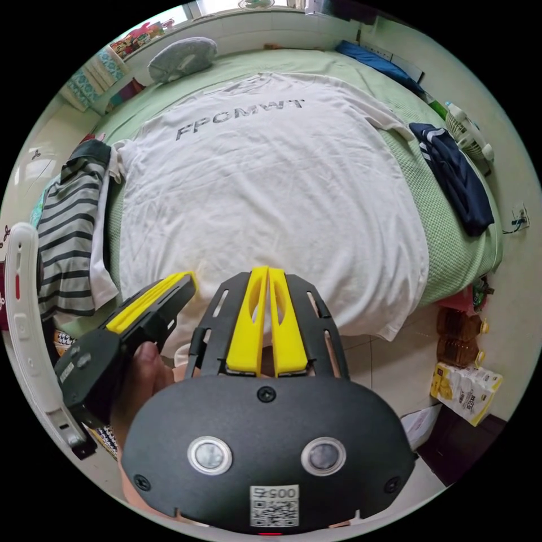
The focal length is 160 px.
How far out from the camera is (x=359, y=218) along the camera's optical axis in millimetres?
192

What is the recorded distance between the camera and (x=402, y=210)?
18.4 centimetres

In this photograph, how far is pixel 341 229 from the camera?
19.6 cm

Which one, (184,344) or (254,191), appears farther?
(184,344)

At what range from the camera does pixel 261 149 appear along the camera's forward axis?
22.0 cm

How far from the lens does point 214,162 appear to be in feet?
0.755

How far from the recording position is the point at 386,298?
0.196m

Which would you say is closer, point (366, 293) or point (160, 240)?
point (366, 293)

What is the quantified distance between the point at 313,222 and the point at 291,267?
0.068m

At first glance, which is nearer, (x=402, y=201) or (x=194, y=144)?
(x=402, y=201)

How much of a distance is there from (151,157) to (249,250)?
355 millimetres

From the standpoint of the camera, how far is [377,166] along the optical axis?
192 mm

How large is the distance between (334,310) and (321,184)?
18.0 centimetres

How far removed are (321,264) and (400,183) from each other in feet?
0.673

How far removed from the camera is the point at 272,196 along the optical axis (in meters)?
0.212

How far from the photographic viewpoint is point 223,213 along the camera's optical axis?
22.1 cm

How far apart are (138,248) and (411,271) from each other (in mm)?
474

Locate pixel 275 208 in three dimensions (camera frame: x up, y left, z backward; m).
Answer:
(0.094, -0.008, -0.211)

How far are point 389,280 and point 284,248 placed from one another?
0.518ft

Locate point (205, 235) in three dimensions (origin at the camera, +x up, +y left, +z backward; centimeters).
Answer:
(6.0, 9.7, -22.2)

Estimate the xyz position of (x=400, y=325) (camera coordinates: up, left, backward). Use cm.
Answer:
(-9.0, -23.5, -21.9)
